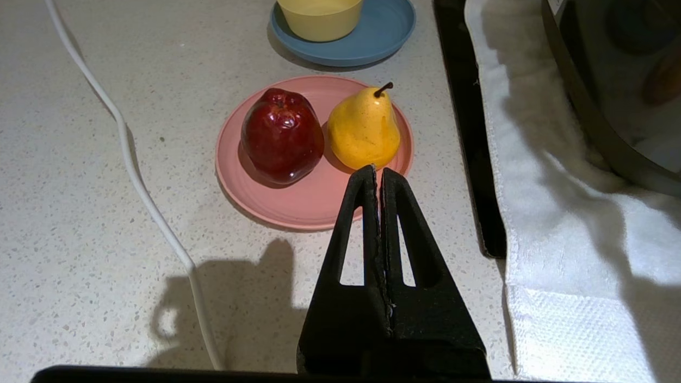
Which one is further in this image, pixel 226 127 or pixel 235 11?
pixel 235 11

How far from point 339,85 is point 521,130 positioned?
0.213 meters

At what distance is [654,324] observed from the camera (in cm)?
28.3

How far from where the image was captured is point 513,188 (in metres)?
0.356

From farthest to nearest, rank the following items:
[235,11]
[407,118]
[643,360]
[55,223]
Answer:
[235,11], [407,118], [55,223], [643,360]

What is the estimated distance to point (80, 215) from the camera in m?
0.342

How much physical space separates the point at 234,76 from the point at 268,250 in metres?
0.249

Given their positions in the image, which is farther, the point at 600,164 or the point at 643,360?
the point at 600,164

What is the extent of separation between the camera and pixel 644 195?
0.336 m

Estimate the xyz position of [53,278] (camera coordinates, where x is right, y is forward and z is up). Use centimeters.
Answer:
(-25.1, 30.8, -7.7)

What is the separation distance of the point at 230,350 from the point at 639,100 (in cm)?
39.9

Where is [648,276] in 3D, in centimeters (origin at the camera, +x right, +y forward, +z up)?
(26.2, 30.1, -7.3)

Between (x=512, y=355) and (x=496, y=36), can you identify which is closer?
(x=512, y=355)

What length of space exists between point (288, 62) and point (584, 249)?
0.394 m

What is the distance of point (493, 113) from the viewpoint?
41.6cm

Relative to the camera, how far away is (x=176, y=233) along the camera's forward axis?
13.05 inches

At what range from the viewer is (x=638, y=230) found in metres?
0.319

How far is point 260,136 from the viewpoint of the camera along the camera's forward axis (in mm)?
300

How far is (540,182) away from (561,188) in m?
0.020

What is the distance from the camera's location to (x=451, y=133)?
407 millimetres

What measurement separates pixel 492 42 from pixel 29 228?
572 mm

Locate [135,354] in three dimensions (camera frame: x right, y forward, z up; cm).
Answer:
(-16.0, 27.4, -12.8)

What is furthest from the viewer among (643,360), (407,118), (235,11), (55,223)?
(235,11)
